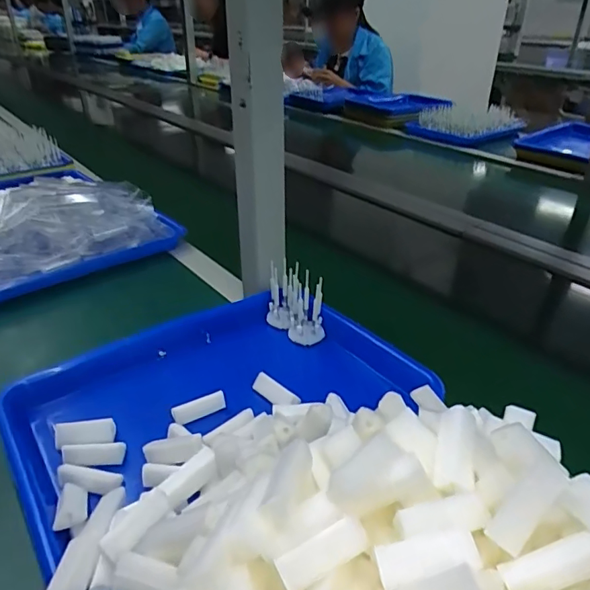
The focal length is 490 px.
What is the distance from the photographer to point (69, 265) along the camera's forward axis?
715 millimetres

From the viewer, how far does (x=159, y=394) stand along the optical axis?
1.679 ft

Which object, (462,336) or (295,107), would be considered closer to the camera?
(462,336)

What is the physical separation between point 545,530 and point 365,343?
1.030ft

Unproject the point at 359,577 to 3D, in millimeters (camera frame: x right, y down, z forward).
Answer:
(33, 145, 252)

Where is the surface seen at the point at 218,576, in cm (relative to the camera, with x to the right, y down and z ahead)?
(-3.6, 13.1, 22.7)

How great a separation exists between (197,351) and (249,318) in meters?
0.07

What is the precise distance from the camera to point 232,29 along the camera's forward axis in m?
0.46

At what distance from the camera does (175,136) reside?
2.36 m

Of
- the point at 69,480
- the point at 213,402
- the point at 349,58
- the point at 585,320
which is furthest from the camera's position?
the point at 349,58

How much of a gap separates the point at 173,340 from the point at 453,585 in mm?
381

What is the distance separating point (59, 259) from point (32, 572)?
447 mm

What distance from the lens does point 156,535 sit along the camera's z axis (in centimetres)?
27.6

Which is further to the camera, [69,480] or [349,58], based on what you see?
[349,58]

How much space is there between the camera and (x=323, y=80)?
2316 millimetres

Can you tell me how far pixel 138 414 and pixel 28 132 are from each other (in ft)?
4.22

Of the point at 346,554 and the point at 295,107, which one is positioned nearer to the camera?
the point at 346,554

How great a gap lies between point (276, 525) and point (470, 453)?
0.11m

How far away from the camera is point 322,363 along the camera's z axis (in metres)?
0.56

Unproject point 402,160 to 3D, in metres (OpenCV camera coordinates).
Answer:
(0.331, -0.411, 1.505)

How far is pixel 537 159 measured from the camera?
4.457 ft

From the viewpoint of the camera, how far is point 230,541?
0.23 m

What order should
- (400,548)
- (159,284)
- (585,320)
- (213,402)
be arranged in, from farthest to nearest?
(585,320), (159,284), (213,402), (400,548)
